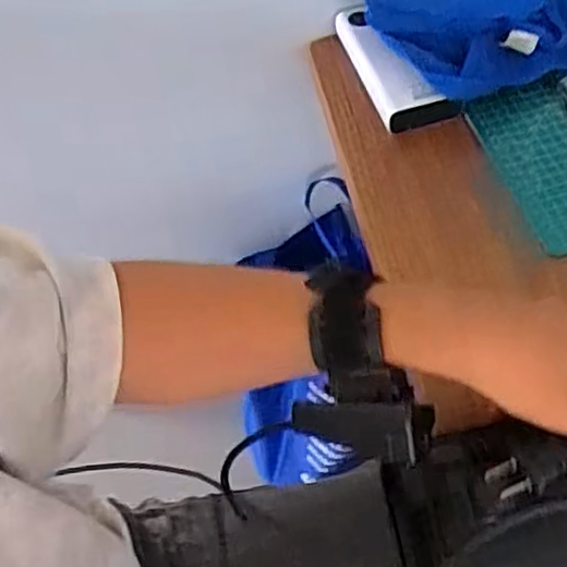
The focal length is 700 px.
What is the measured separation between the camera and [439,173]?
56.1cm

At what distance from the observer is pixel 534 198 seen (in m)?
0.519

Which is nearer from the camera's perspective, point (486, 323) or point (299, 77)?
point (486, 323)

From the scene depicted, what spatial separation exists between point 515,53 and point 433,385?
12.13 inches

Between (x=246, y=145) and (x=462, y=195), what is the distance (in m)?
0.327

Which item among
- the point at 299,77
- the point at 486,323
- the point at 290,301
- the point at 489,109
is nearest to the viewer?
the point at 486,323

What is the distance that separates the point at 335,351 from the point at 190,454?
36.8 cm

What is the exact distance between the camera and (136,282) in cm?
39.9

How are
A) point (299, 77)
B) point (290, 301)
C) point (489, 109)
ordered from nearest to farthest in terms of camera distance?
1. point (290, 301)
2. point (489, 109)
3. point (299, 77)

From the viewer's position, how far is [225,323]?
391 mm

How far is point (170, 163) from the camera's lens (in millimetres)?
820

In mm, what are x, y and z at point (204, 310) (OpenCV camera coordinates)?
(-43, 14, 394)

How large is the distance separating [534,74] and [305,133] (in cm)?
29.6

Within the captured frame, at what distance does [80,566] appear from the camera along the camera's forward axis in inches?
14.16

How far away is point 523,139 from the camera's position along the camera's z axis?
1.770ft

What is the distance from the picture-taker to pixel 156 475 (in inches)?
26.75

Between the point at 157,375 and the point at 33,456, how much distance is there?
77mm

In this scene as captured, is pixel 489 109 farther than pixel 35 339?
Yes

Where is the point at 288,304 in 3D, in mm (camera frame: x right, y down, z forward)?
(3, 11, 377)

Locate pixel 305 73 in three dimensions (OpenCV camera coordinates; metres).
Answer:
(0.023, -0.217, 0.713)

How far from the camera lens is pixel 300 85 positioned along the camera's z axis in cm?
73.0

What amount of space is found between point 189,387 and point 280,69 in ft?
1.376

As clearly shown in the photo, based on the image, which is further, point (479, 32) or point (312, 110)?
point (312, 110)
